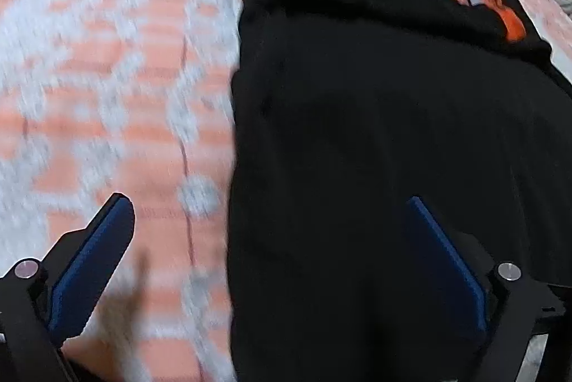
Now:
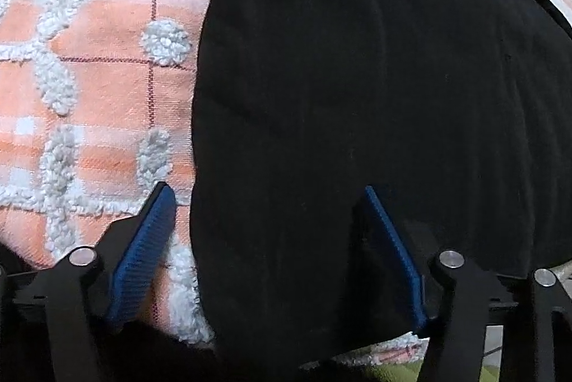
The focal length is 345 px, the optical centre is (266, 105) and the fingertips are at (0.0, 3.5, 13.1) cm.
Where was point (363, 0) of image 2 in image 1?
[370, 137]
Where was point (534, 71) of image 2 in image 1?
[534, 159]
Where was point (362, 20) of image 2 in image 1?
[369, 158]
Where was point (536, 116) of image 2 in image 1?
[536, 211]
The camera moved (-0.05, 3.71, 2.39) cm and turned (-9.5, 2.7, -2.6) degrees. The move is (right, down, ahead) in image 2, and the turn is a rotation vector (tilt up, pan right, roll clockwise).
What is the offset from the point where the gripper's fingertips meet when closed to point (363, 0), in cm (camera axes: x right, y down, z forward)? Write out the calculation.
In image 1: (370, 137)
Lens distortion: too large to triangulate
Estimated depth ≈ 14.8 cm
Right of the camera ≈ 4.4 cm
Down from the camera ≈ -4.8 cm
From the fingertips = (right, down, depth) - fingertips = (4.4, -4.8, 14.8) - (0.0, 3.5, 13.1) = (4.4, -8.3, 1.7) cm
Between the fingers? no
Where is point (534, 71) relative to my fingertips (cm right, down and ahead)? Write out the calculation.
In image 1: (534, 159)
Lens distortion: too large to triangulate
Estimated depth ≈ 18.5 cm
Right of the camera ≈ 18.6 cm
Down from the camera ≈ -2.3 cm
From the fingertips = (right, down, depth) - fingertips = (18.6, -2.3, 18.5) - (0.0, 3.5, 13.1) = (18.6, -5.8, 5.4) cm
Between the fingers? no
